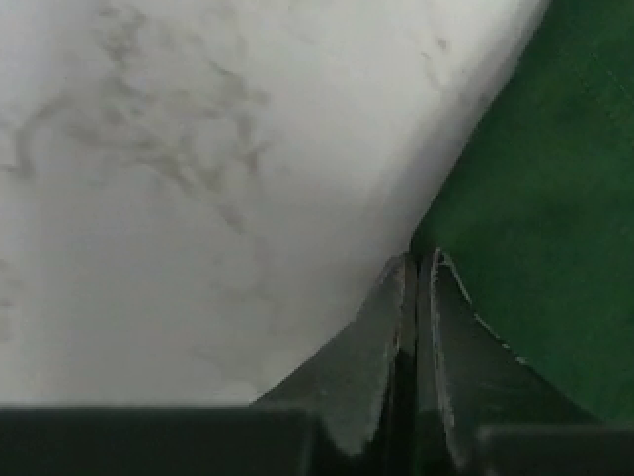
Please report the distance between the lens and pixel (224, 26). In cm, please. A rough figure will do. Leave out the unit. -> 13
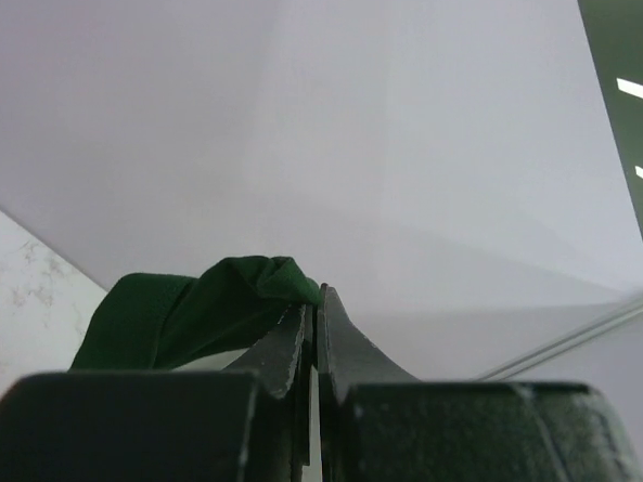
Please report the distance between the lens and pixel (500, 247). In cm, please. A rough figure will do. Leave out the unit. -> 84
